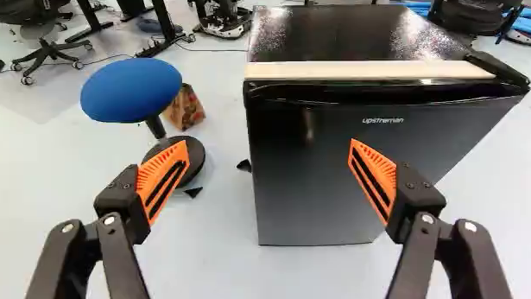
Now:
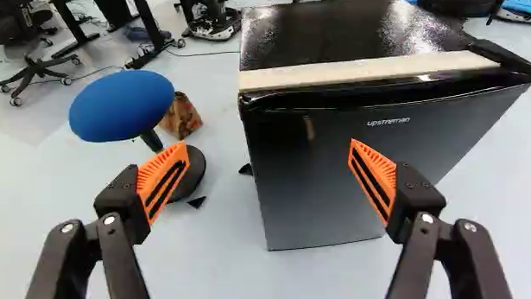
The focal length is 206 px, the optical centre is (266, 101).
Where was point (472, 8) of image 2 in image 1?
[482, 26]
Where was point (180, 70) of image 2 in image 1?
[189, 63]
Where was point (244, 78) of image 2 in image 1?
[250, 68]
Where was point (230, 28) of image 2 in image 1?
[241, 28]
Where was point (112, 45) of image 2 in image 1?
[124, 34]
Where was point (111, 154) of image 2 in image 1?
[116, 139]
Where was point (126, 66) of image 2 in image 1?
[136, 55]
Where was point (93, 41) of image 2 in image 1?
[106, 28]
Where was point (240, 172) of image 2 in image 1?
[238, 167]
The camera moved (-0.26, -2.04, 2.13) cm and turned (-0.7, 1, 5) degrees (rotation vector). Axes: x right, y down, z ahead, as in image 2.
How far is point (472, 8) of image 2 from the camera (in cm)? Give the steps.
Same point in image 1: (482, 26)
Lens distortion: too large to triangulate
Depth ≈ 145.0 cm
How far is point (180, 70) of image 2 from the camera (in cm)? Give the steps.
Same point in image 1: (189, 63)
Lens distortion: small
With the camera's turn undone = (189, 63) rotated by (0.7, -1, -5) degrees = (182, 67)
Disparity in y = 67 − 70 = -3 px, too small to triangulate
Depth ≈ 181.3 cm
